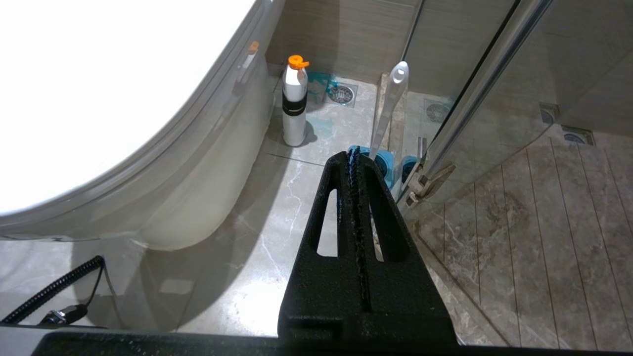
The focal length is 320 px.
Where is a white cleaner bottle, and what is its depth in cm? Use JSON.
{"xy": [295, 104], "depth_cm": 70.0}
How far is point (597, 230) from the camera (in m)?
0.749
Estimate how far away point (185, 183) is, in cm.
48.7
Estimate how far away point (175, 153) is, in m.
0.365
